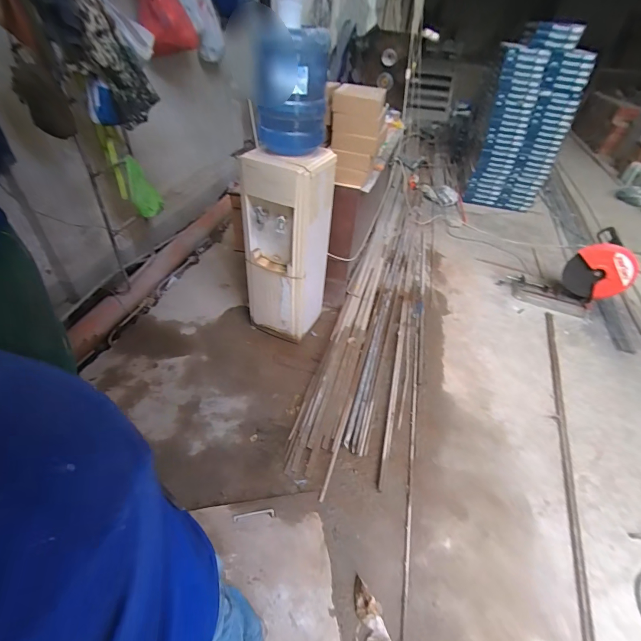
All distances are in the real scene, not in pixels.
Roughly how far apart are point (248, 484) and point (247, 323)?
2.963 feet

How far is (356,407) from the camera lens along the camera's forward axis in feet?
5.16

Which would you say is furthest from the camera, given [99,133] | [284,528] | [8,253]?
[99,133]

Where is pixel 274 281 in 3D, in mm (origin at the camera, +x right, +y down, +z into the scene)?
(-218, -187, 1642)

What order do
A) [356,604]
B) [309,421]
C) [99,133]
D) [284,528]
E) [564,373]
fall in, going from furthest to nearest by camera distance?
[564,373] > [99,133] > [309,421] > [284,528] > [356,604]

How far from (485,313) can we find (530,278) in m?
0.52

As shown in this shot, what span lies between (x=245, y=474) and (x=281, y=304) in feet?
2.57

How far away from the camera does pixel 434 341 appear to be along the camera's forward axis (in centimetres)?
200.2

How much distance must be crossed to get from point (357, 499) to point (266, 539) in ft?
1.21

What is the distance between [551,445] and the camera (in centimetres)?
154.7

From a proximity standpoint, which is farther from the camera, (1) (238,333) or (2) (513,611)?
(1) (238,333)

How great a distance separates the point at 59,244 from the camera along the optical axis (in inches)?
67.75

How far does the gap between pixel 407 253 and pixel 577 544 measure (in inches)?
77.30

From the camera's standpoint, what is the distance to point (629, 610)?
111.8cm

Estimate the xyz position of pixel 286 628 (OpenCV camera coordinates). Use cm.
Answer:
(-10.0, 90.7, 101.4)

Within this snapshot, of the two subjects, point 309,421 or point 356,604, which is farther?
point 309,421

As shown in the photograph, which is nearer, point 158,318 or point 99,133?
point 99,133

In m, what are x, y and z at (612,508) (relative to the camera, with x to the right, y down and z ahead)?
(1.151, 0.741, 1.357)

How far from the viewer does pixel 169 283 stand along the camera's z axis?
2.27 meters

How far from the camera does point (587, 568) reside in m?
1.21

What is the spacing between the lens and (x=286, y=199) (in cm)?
137.9

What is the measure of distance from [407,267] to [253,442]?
168.5 centimetres

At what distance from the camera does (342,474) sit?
139.0 cm
